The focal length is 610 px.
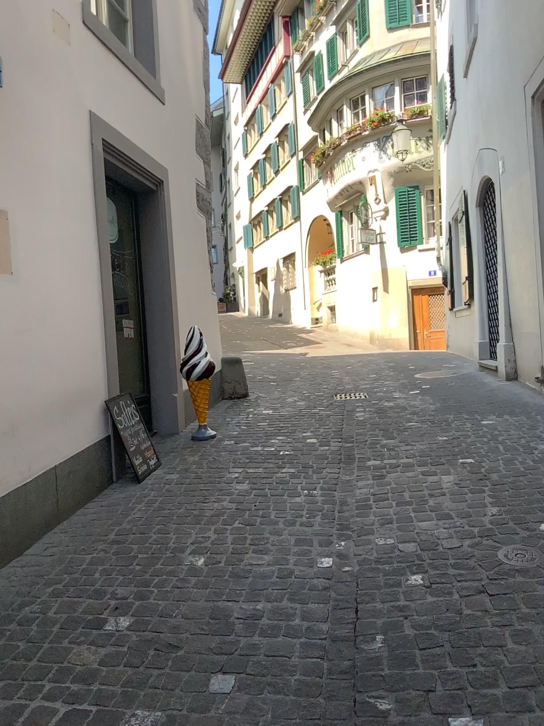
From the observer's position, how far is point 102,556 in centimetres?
297

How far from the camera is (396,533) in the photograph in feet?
9.83

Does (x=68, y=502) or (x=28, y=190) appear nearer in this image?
(x=28, y=190)

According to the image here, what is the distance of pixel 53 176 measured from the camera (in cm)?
357

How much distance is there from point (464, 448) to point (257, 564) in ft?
6.74

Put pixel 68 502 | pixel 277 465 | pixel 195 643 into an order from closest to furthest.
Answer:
1. pixel 195 643
2. pixel 68 502
3. pixel 277 465

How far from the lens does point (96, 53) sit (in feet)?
13.8

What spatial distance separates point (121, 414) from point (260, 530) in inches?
60.9

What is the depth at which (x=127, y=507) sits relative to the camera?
3584 millimetres

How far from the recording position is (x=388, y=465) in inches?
159

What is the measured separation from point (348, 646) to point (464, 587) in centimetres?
58

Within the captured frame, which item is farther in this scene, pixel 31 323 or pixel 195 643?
pixel 31 323

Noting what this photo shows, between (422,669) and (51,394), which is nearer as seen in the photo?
(422,669)

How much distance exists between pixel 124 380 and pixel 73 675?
8.71ft

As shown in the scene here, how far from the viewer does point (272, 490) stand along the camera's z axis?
3.72 metres

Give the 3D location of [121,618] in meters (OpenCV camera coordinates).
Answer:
(-0.60, 1.03, 2.41)

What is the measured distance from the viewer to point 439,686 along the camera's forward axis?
6.22ft

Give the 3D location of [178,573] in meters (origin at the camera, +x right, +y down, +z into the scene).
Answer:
(-0.43, 0.96, 2.74)

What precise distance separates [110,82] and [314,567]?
12.3ft

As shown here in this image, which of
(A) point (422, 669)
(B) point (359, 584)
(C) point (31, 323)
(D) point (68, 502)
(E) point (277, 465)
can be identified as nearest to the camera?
(A) point (422, 669)

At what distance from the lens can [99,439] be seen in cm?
396

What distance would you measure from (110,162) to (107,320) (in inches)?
50.0

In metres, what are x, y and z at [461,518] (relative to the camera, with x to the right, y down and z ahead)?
(0.96, 0.80, 3.07)
